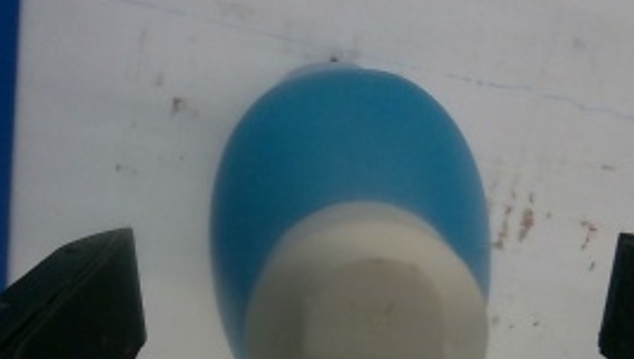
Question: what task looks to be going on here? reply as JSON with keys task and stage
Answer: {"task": "picking up a smooth rounded object", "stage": "object between open jaws, not gripped yet"}

Question: Of pixel 345,234 and pixel 217,117, which sits deeper in the scene?
Answer: pixel 217,117

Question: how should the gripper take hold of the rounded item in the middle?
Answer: Center the jaws on either side of it and close gently so it doesn't slip on the smooth, curved surface.

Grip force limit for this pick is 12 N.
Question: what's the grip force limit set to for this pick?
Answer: 12 N

Question: For this image, determine the depth of the whitish cap at pixel 354,253. (Unit: millimetres)
Answer: 62 mm

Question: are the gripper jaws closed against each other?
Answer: No, they're wide apart.

